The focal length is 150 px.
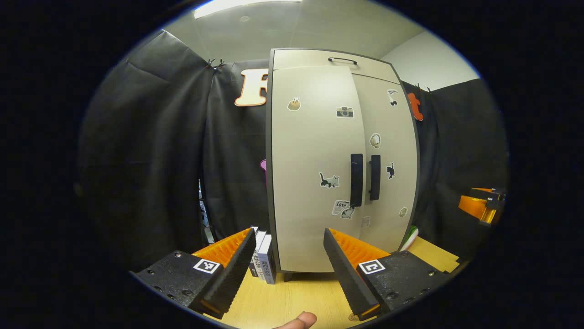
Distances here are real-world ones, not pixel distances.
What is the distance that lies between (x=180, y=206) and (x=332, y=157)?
671mm

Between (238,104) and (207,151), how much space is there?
344mm

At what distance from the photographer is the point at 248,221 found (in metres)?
0.771

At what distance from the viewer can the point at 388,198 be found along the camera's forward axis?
0.389m

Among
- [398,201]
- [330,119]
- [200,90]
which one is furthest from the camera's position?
[200,90]

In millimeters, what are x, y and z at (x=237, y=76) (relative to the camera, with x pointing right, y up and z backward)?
(-333, 638, -694)

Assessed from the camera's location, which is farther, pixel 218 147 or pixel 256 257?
pixel 218 147

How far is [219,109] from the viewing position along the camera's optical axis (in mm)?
715

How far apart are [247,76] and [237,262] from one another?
95.5 centimetres

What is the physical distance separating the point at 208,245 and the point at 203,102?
0.962 meters

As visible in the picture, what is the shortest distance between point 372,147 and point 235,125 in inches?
26.92

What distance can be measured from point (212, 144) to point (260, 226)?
59.8cm

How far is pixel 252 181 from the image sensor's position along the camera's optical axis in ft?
2.520

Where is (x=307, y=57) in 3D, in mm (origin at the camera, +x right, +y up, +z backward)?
(58, 444, -382)

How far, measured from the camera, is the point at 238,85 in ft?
2.292

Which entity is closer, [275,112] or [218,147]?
[275,112]

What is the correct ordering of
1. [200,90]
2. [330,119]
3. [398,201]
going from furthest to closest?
1. [200,90]
2. [398,201]
3. [330,119]

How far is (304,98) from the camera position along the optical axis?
1.174 feet

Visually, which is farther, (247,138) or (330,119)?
(247,138)

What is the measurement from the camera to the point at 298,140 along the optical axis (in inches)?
14.41

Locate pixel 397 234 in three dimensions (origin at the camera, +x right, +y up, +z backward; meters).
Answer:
(0.402, -0.290, -0.387)

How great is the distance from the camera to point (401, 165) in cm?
38.2

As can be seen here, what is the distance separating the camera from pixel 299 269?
0.387 metres
